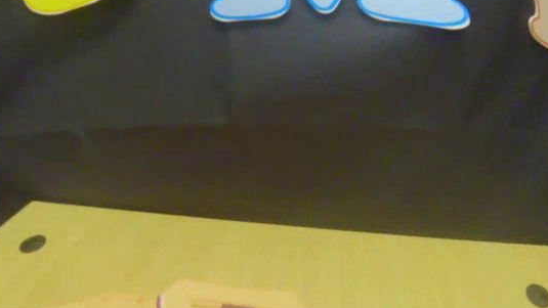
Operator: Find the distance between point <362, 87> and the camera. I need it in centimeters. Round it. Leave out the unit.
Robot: 45
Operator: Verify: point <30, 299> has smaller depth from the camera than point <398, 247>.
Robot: Yep.
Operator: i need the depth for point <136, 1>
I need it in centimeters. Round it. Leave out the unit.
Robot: 45
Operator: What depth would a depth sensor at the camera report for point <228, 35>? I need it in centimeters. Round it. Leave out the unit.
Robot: 45
